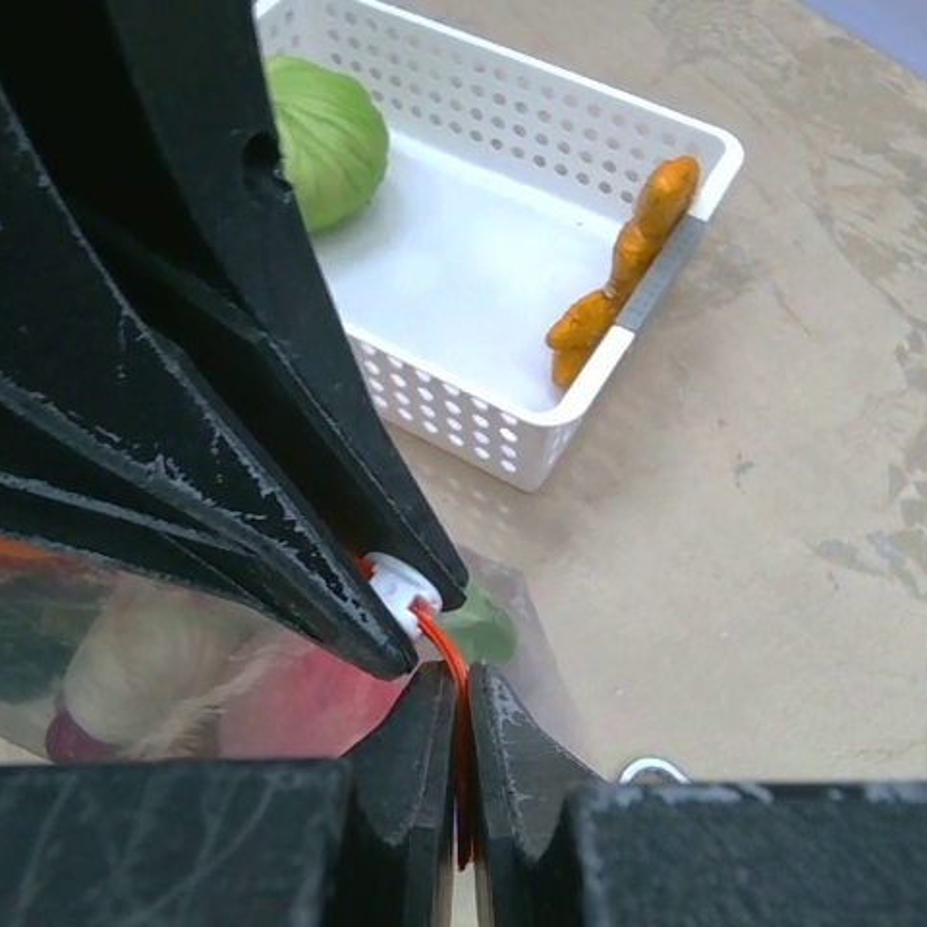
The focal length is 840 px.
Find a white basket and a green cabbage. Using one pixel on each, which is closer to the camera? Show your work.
White basket: pixel (470, 255), depth ≈ 50.1 cm
Green cabbage: pixel (333, 130), depth ≈ 44.4 cm
Depths: 44.4 < 50.1
Closer: green cabbage
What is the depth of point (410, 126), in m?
0.541
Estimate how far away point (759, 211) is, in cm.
52.3
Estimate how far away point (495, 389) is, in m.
0.455
